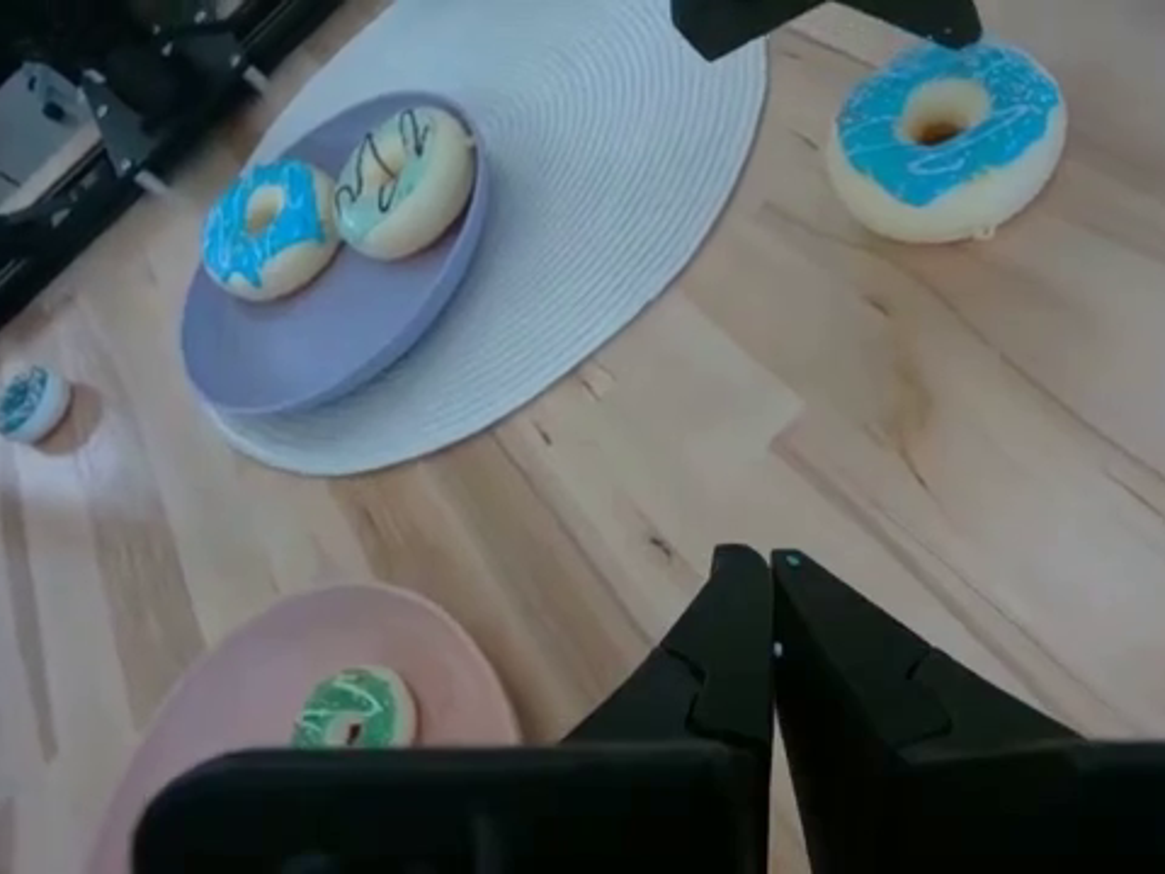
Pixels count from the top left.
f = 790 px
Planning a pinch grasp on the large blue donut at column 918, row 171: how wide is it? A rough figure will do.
Around 0.07 m.

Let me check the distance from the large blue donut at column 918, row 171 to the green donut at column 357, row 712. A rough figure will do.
Around 0.27 m.

